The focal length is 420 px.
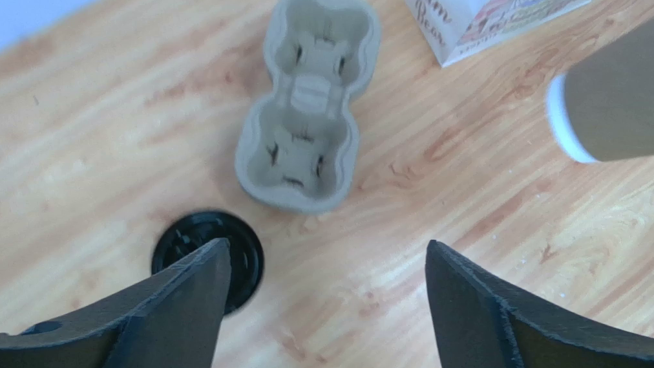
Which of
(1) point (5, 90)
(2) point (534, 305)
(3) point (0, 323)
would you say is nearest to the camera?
(2) point (534, 305)

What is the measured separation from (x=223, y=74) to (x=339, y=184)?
18.6 cm

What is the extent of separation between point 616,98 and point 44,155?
0.482 m

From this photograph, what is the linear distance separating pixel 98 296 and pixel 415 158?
1.138 ft

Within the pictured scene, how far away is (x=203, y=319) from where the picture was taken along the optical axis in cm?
11.6

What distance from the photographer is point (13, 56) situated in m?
0.438

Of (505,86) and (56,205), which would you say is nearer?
(56,205)

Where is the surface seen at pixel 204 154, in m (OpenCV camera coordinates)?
(-0.126, -0.030, 0.434)

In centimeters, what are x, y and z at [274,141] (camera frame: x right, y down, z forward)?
(-5.1, -4.1, 41.8)

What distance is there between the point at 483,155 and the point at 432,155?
57 millimetres

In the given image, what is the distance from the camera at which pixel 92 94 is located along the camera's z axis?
437 millimetres

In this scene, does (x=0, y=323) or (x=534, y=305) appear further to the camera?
(x=0, y=323)

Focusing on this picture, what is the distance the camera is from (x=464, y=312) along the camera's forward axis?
10.6cm

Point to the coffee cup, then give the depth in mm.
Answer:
(647,89), 211 mm

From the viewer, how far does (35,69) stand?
437 mm

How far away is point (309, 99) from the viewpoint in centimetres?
38.5

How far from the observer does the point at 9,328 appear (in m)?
0.386

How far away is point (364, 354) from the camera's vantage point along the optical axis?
1.335ft
